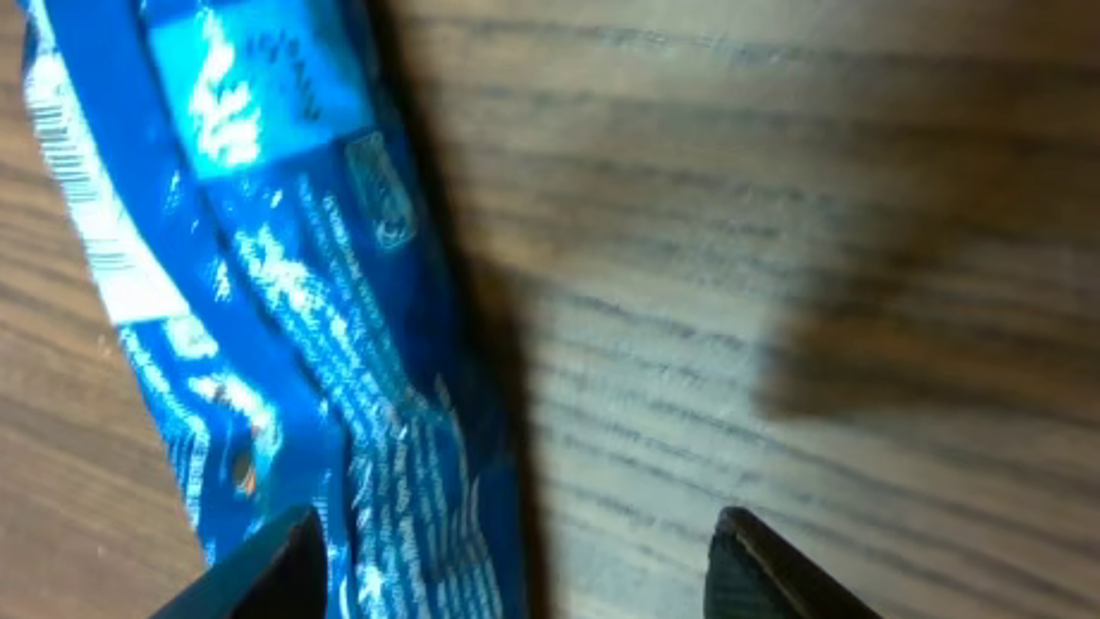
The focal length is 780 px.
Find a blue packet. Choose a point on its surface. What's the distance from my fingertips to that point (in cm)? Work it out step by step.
Where the fingertips would meet: at (510, 549), depth ≈ 9.5 cm
Blue packet: at (218, 125), depth ≈ 9.1 cm
Forward = object depth − fingertip depth = 9.1 − 9.5 = -0.4 cm
Right of the fingertips ≈ -3.4 cm
Down from the fingertips ≈ -5.1 cm
Total distance = √(forward² + right² + down²) = √((-0.4)² + (-3.4)² + (-5.1)²) = 6.1 cm
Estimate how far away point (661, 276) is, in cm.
10.3
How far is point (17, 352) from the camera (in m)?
0.172
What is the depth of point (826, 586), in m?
0.071
